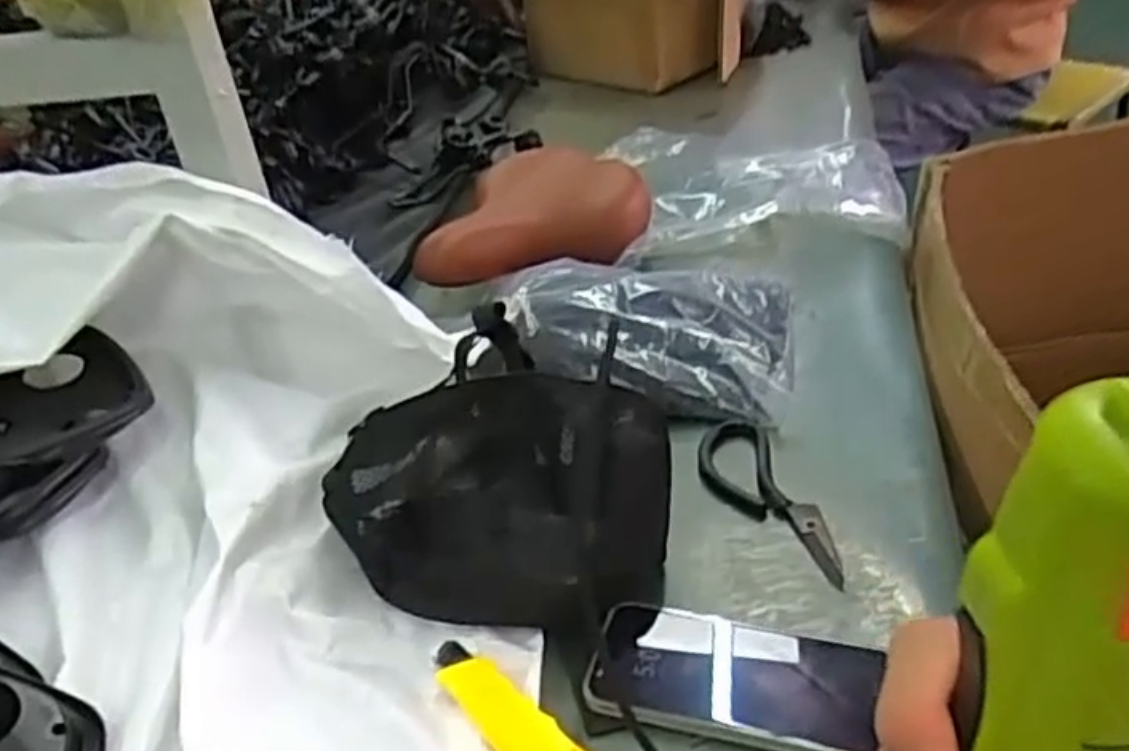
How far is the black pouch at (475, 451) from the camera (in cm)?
61.0
